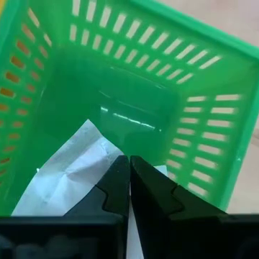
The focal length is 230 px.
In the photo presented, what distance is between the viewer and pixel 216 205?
0.108m

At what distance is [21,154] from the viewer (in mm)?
140

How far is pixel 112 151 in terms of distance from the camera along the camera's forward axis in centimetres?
11.1

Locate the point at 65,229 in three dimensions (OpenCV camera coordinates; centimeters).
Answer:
(-1.0, 1.5, 3.4)

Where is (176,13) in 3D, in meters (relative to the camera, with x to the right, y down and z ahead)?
(0.019, -0.048, 0.098)

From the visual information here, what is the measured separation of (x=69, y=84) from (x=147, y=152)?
6.7 cm

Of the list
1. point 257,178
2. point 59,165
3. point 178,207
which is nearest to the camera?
point 178,207

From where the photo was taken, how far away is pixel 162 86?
0.515 feet

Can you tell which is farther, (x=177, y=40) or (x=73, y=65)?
(x=73, y=65)

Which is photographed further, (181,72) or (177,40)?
(181,72)

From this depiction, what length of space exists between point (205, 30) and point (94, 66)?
71 millimetres

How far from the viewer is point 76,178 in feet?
0.353

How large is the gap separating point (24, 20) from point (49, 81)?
0.174 ft

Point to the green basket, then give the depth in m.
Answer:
[221,108], 0.126 m

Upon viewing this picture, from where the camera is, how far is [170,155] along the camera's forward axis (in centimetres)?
15.4

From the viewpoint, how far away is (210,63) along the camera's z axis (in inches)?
4.76

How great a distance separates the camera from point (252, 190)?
175 mm

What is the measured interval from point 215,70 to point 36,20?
9.1 centimetres
